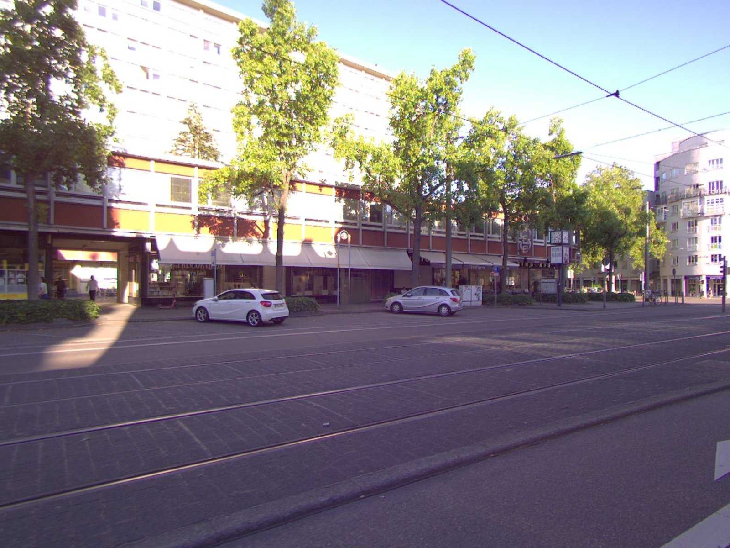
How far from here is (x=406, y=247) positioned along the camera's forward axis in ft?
113

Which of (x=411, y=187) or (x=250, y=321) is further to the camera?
(x=411, y=187)

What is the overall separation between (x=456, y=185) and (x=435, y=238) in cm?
926

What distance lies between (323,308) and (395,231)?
1143 centimetres

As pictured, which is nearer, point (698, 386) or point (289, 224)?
point (698, 386)

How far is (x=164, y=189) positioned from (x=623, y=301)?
35.9 m

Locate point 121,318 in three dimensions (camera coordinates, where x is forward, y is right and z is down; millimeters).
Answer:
(17978, -9781, 1726)

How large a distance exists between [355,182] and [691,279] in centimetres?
7143

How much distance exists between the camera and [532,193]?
32.0 m

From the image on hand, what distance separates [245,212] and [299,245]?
6725 mm

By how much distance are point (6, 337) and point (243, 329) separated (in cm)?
669

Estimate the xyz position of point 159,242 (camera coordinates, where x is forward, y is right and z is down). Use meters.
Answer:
(23.83, -10.93, -1.61)

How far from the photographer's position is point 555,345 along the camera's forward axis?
10.2 m

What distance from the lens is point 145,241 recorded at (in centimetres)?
2447

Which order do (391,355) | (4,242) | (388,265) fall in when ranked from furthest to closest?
(388,265), (4,242), (391,355)

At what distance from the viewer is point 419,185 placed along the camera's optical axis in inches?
1139

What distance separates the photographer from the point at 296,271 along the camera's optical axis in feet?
114

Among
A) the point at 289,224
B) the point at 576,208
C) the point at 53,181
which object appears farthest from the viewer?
the point at 576,208

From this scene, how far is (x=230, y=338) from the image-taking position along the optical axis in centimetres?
1252

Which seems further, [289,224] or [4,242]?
[289,224]

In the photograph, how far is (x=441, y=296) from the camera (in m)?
24.0

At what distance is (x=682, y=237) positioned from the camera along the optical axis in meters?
74.1

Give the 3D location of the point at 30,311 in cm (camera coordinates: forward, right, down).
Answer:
(1577, -1178, 126)
